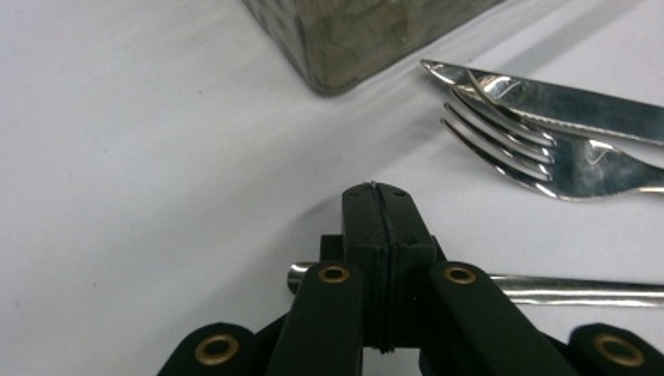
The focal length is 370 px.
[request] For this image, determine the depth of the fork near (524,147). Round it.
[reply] Depth: 5 in.
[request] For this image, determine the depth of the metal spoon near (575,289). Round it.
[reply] Depth: 4 in.
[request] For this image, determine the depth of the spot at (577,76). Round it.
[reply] Depth: 5 in.
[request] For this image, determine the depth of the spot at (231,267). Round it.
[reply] Depth: 4 in.
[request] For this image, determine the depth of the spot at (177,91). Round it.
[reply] Depth: 6 in.
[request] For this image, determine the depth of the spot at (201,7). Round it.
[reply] Depth: 6 in.
